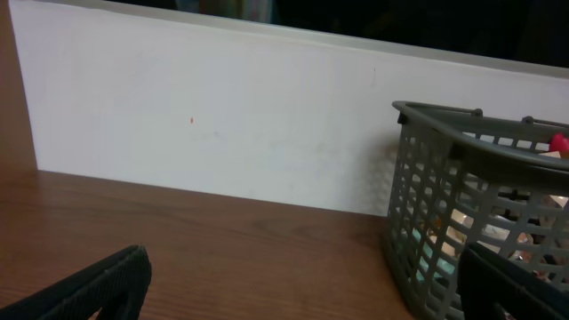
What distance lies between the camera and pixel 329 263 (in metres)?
0.501

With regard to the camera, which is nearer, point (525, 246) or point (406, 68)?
point (525, 246)

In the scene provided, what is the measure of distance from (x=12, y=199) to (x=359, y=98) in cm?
71.2

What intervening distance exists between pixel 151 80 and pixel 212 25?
6.67 inches

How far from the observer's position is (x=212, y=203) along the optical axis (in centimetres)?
63.9

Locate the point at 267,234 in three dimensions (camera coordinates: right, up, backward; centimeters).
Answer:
(-3.7, -14.3, -55.5)

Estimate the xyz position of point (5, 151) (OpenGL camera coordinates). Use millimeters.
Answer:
(-576, 17, -587)

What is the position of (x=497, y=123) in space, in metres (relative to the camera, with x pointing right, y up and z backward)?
(0.380, 0.066, -0.515)

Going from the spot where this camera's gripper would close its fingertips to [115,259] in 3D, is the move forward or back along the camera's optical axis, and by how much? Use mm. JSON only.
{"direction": "back", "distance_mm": 21}

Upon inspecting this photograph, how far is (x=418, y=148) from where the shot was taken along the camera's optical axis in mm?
404

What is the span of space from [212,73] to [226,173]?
0.728ft

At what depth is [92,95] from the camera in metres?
0.613

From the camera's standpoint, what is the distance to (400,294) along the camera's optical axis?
0.452 m

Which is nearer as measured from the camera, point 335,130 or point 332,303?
point 332,303

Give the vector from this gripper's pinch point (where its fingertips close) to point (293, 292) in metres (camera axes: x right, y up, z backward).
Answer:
(0.012, -0.164, -0.332)

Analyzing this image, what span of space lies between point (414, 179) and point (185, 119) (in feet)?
1.537

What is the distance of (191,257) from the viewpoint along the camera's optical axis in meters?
0.470

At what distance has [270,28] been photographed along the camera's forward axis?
0.581 metres

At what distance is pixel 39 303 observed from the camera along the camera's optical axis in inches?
2.15

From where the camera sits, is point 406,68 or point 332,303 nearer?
point 332,303

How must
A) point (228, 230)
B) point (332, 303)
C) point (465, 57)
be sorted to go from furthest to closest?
point (465, 57)
point (228, 230)
point (332, 303)

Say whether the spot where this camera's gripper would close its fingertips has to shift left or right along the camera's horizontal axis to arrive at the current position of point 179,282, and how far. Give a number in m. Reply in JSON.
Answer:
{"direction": "left", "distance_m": 0.155}

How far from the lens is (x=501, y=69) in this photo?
23.29 inches

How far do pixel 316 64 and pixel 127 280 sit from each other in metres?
0.557

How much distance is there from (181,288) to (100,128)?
433 mm

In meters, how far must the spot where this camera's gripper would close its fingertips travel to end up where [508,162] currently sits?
0.260

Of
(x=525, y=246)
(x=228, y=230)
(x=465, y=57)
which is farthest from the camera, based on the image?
(x=465, y=57)
